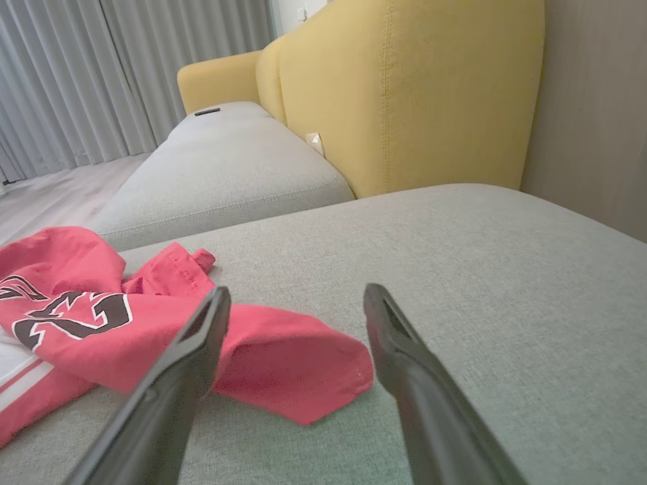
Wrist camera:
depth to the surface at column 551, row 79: 60.7 centimeters
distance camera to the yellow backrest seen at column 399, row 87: 55.6 centimeters
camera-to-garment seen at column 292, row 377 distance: 17.3 centimeters
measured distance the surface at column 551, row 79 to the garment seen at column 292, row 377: 68.6 centimeters
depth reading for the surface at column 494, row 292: 25.5 centimeters
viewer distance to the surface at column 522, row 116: 62.4 centimeters
